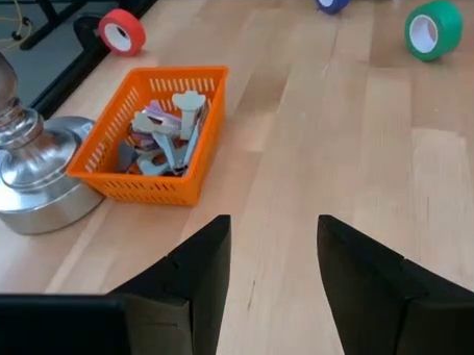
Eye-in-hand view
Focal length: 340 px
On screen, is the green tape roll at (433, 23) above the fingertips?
Yes.
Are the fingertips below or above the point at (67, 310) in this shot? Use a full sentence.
The fingertips appear above the point at (67, 310) in the shot.
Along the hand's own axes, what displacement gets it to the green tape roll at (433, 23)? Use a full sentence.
Move the gripper 0.201 m to the right, 0.083 m up and 0.307 m forward.
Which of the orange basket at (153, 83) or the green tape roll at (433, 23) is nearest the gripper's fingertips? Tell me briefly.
The answer is the orange basket.
